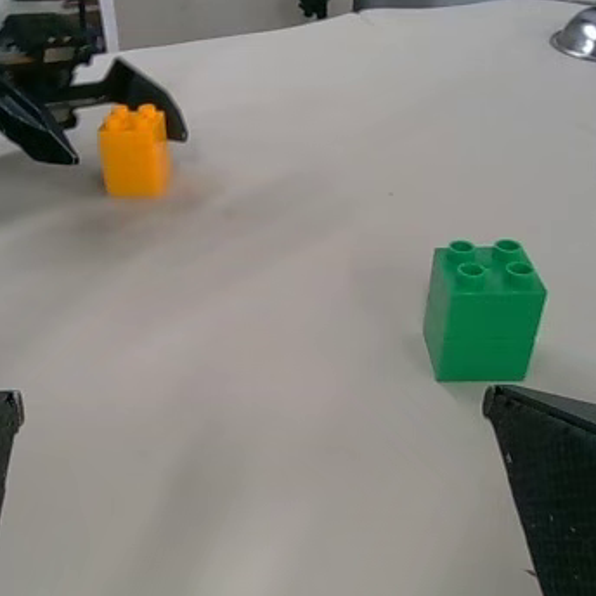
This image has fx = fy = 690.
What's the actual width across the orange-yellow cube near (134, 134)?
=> approximately 0.035 m
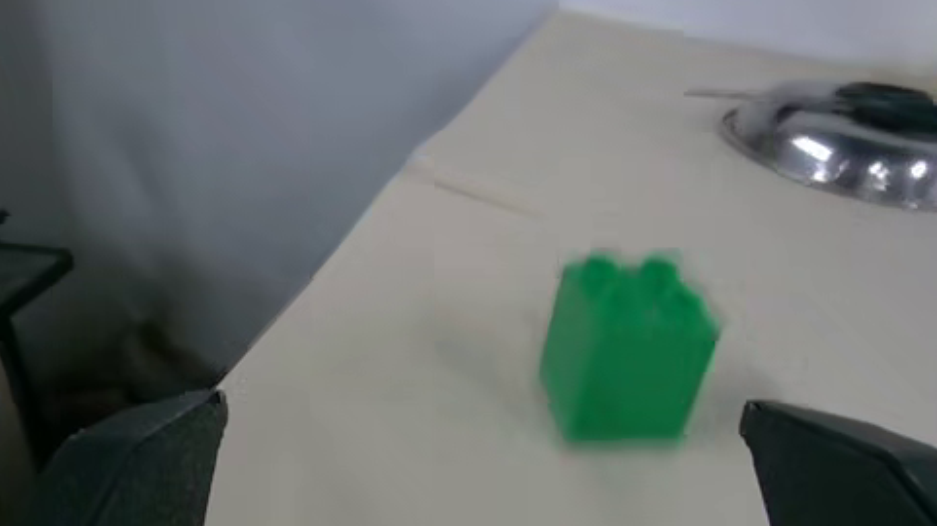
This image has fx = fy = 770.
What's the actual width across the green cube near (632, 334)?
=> approximately 0.052 m
